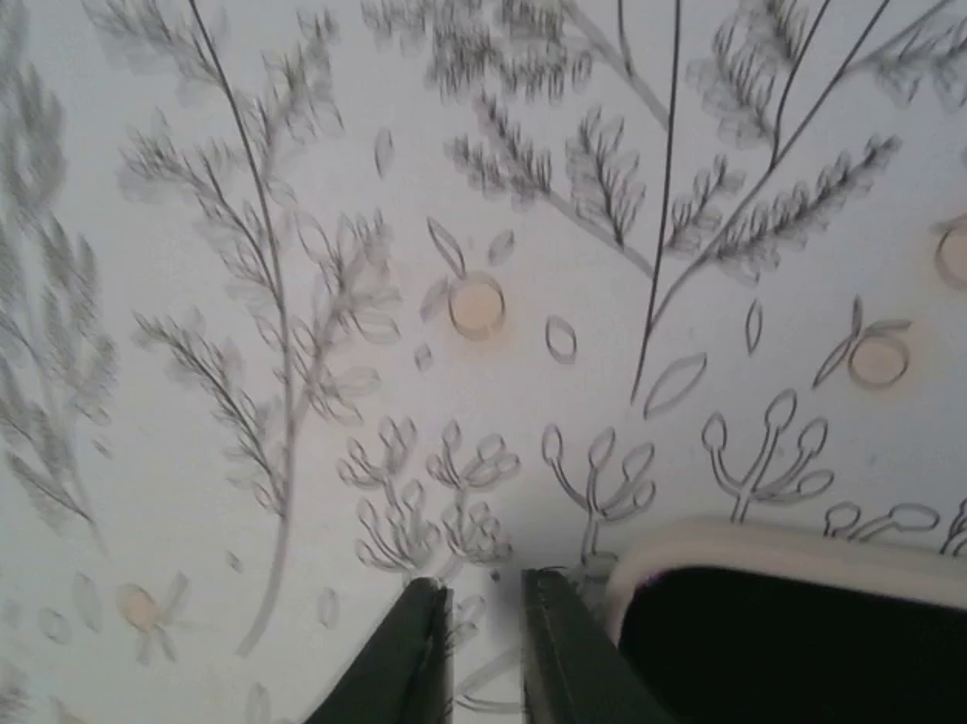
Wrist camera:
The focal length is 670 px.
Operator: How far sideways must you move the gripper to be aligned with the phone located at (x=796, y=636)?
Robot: 3.8 centimetres to the right or so.
